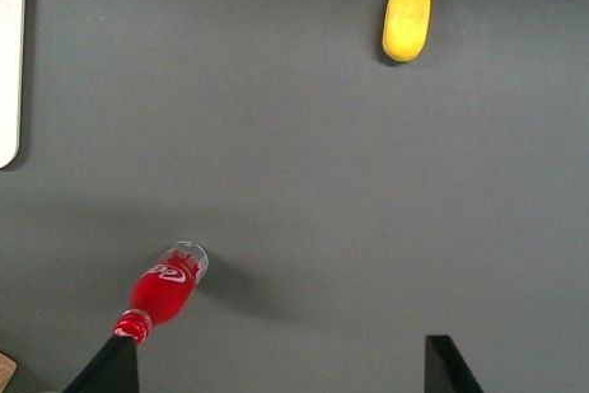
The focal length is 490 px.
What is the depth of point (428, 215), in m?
0.592
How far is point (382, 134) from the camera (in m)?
0.575
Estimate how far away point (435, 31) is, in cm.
55.5
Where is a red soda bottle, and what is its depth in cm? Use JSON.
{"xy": [163, 290], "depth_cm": 47.6}
